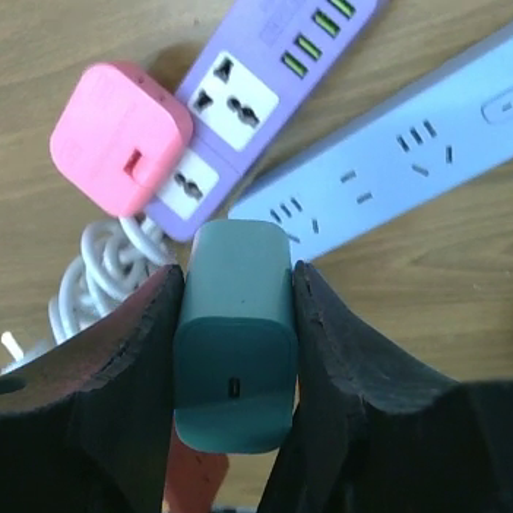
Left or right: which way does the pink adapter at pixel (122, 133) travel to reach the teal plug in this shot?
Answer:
right
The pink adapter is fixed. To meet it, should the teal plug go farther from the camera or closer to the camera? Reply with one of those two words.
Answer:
farther
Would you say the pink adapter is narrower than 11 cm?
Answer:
Yes
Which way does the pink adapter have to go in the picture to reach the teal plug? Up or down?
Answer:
down
